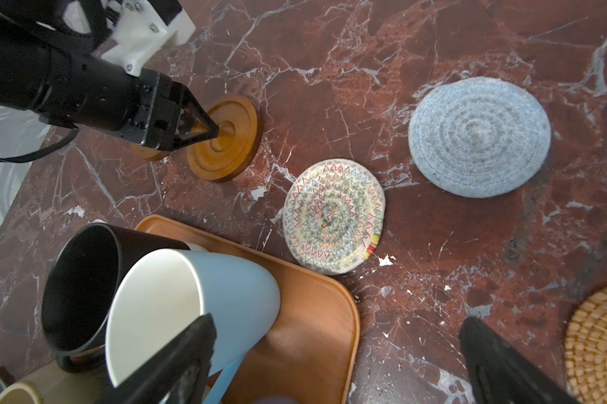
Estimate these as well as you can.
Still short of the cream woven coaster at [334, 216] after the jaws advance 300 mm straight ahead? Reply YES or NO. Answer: NO
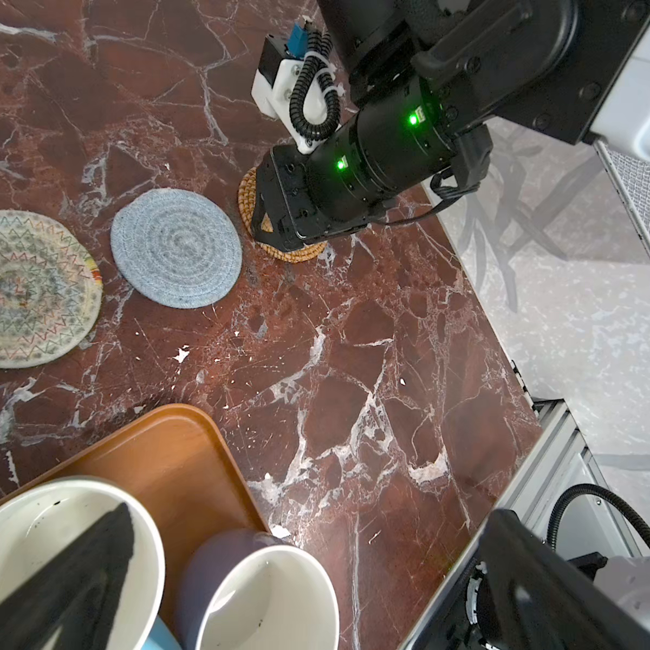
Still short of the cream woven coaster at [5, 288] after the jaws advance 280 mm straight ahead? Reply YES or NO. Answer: NO
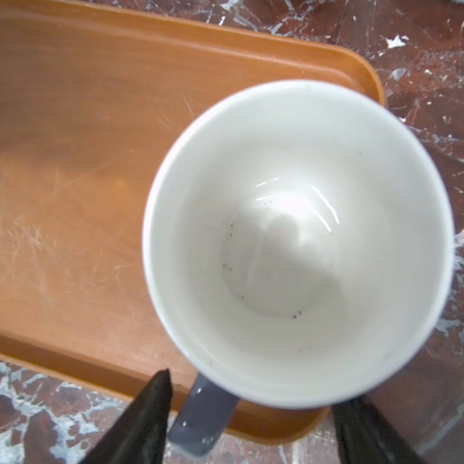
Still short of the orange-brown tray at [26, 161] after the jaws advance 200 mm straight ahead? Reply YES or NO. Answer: NO
